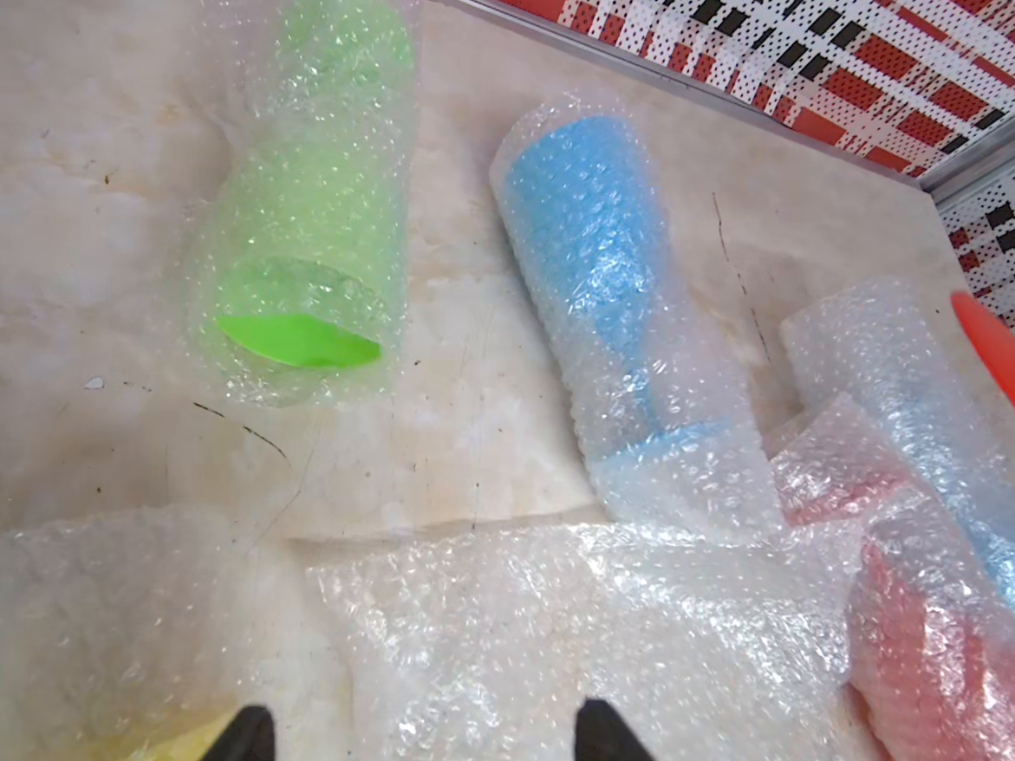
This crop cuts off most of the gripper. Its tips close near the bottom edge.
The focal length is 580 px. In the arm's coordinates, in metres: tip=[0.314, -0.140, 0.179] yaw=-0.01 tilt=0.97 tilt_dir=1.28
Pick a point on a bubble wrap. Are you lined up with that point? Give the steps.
Bubble wrap: pixel (572, 653)
Spot straight below the gripper: (264, 712)
Gap right in the image ~ 0.148 m
Gap up in the image ~ 0.023 m
Image right, in the arm's axes = (cos(yaw), sin(yaw)) = (cos(-0.01), sin(-0.01)) = (1.000, -0.010)
Image up, in the arm's axes = (-sin(yaw), cos(yaw)) = (0.010, 1.000)
Move = gap right * image right + gap up * image up = 0.148 * (1.000, -0.010) + 0.023 * (0.010, 1.000) = (0.148, 0.022) m
New position = tip + move = (0.314, -0.140) + (0.148, 0.022) = (0.462, -0.118) m
Length of the move = sqrt(0.148**2 + 0.022**2) = 0.150 m
Lined up (within 0.02 m)? 0.150 >= 0.02, so no
